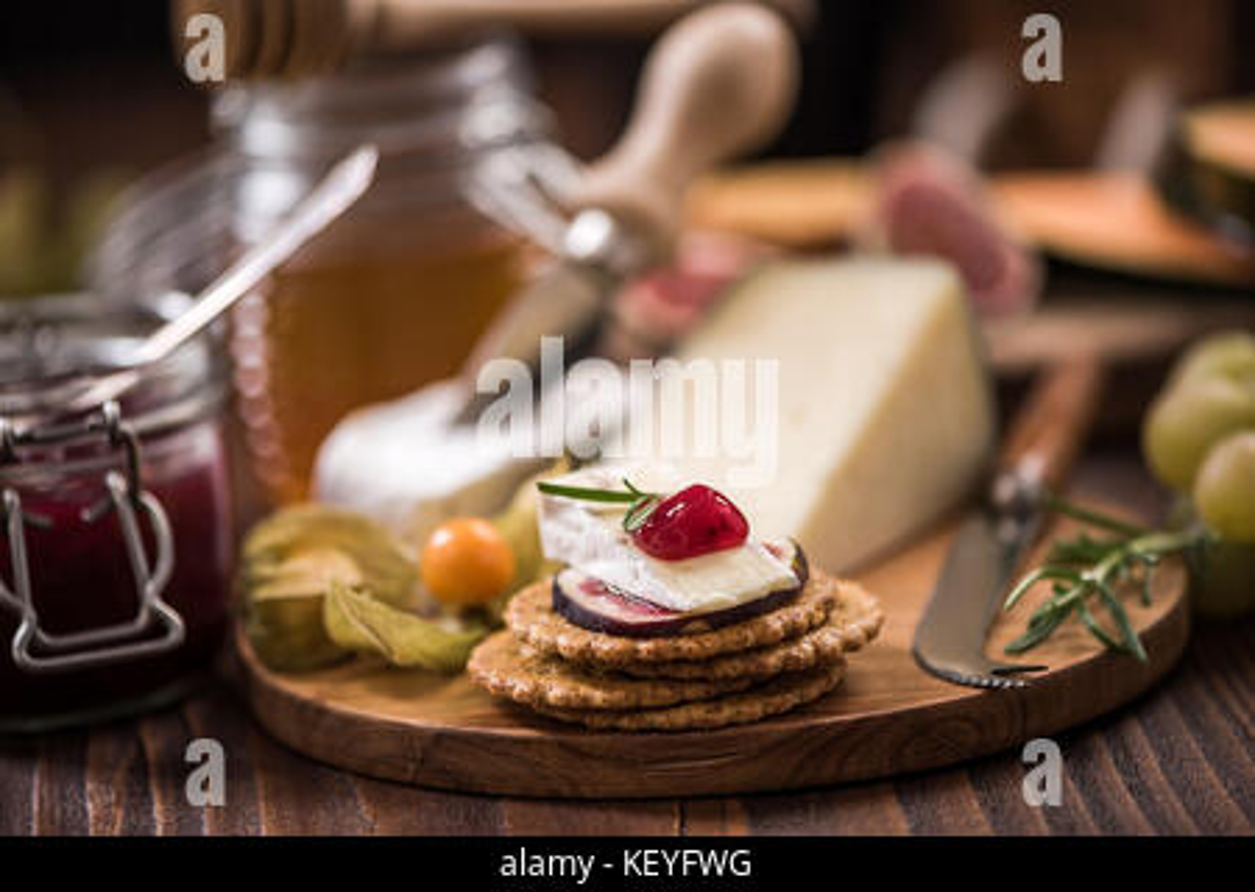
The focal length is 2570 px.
1. From this photo, how wide is the honey jar at 363,263? Tell me briefly.
Around 0.102 m, I'd say.
2. nearer the camera? the honey jar at 363,263 or the rosemary sprig at 1097,578
Tell me briefly.
It's the rosemary sprig.
3. which of the cheese knife at 1005,528 and the cracker with seeds at 670,648 does the camera see from farther away
Tell me briefly.
The cheese knife.
4. How long is the cracker with seeds at 670,648 please? Tell me briefly.
0.058 m or so.
5. longest dimension the fig slice at 656,617
Tell me briefly.
Probably 0.047 m.
